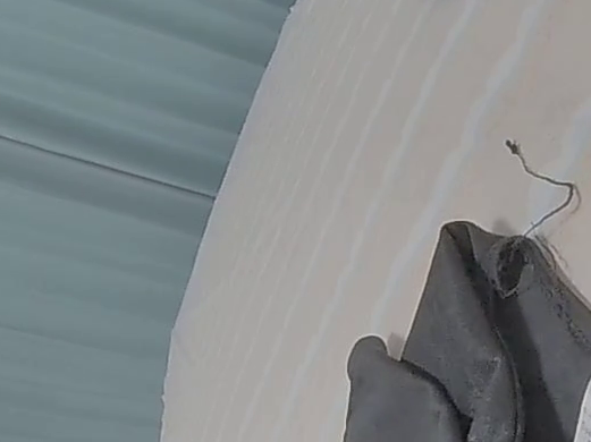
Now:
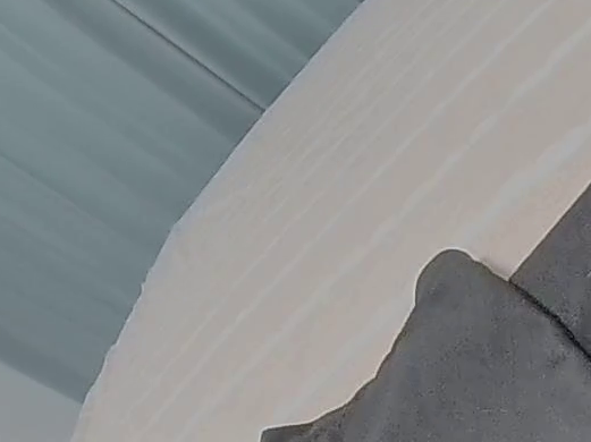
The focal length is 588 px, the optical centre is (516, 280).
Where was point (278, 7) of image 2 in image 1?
[197, 100]
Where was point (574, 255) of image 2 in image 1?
[434, 331]
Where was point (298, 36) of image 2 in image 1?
[223, 120]
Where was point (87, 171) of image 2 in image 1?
[77, 310]
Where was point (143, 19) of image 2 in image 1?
[75, 156]
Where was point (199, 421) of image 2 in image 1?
out of view
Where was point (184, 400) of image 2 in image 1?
out of view
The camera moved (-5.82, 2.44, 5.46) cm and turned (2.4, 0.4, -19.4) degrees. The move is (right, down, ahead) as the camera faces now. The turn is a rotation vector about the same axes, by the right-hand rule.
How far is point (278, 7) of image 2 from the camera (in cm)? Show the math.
Same point in image 1: (197, 100)
Lens distortion: too large to triangulate
Depth by eye ≈ 142.6 cm
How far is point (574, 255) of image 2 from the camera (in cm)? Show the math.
Same point in image 1: (434, 331)
Lens distortion: small
Corrected for the turn = (434, 331) rotated by (-2.4, -0.4, 19.4) degrees = (413, 324)
Shift in x = 413 - 574 = -161 px
Pixels from centre = 413 - 516 = -103 px
Depth = (focal length × move right - pixels from centre × move ahead) / shift = (588 × (-5.82) - (-103) × 5.46) / (-161) = (-3422.16 - (-562.38)) / (-161) = -2859.78 / (-161) = 17.8 cm
